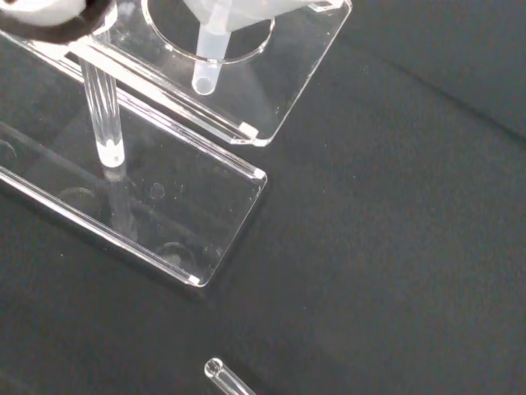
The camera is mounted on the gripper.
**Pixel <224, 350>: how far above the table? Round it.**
around 0.00 metres

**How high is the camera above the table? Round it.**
around 0.33 metres

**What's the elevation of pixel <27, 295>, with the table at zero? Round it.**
around 0.00 metres

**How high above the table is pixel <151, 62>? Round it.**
around 0.18 metres

